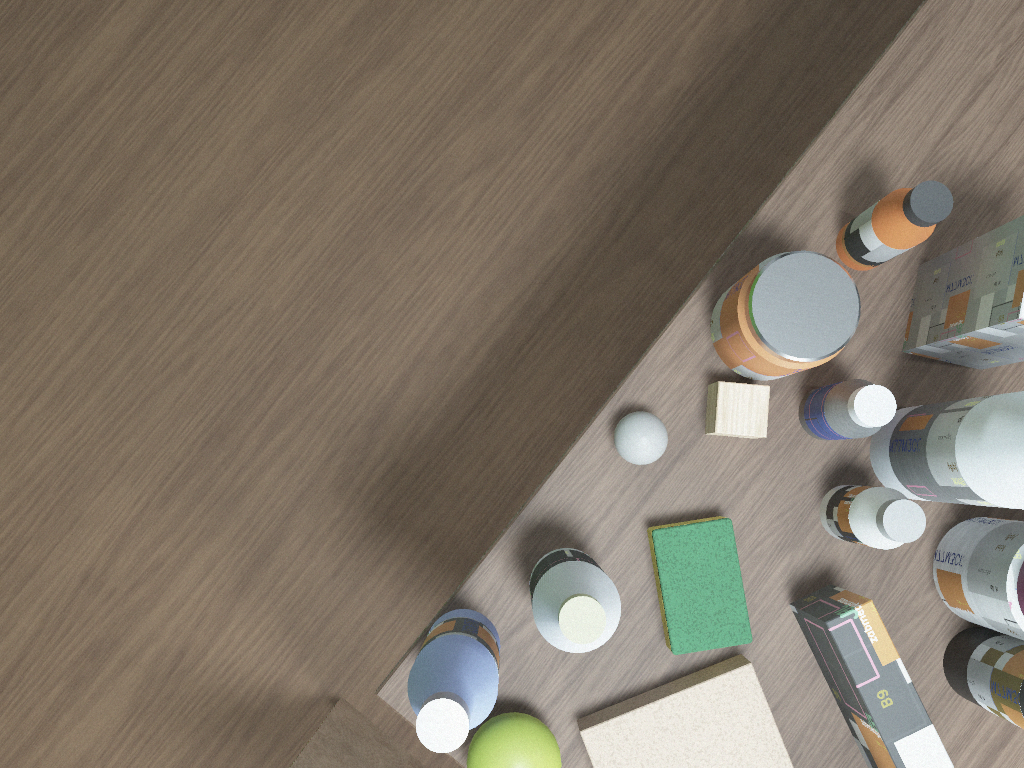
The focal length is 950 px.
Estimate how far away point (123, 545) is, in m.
1.43
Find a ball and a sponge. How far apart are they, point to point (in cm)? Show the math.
Ball: pixel (640, 438), depth ≈ 73.5 cm
Sponge: pixel (699, 585), depth ≈ 73.6 cm
Difference across the image ≈ 12.3 cm
Depth difference = 73.6 - 73.5 = 0.1 cm
Total distance = √(difference across the image² + depth difference²) = √(12.3² + 0.1²) = 12.3 cm
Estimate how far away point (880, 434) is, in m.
0.76
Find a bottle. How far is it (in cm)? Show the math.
Pixel: (846, 410)
Edges: (844, 381), (849, 438)
Span in pixels = √((849 - 844)² + (438 - 381)²) = 57 px
True span ≈ 4.3 cm
Depth = focal length × true span / span in pixels = 950 × 4.3 / 57 = 71.7 cm
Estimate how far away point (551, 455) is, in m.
1.44
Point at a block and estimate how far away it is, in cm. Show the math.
Pixel: (737, 410)
Edges: (707, 407), (767, 412)
Span in pixels = √((767 - 707)² + (412 - 407)²) = 60 px
True span ≈ 4.6 cm
Depth = focal length × true span / span in pixels = 950 × 4.6 / 60 = 72.8 cm
